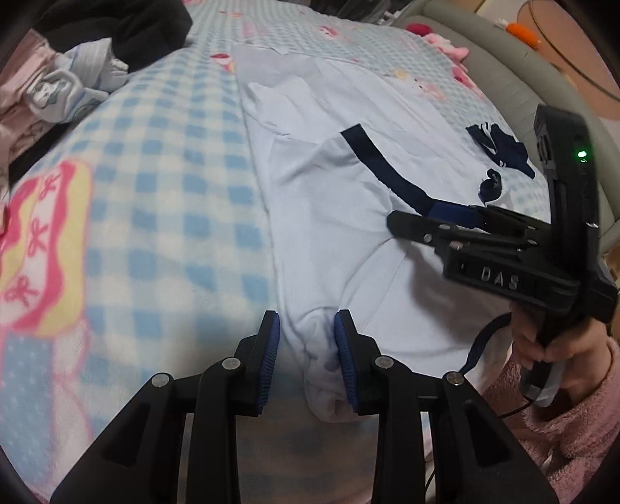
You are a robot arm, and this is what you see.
For point (455, 110) versus point (293, 221), closer to the camera is point (293, 221).
The camera sees point (483, 245) at a depth of four inches.
Measured from the camera, point (166, 267) is four inches away.
The distance between the lens and point (345, 145) is six inches.
Along the camera's viewing axis, point (267, 170) is six inches out.
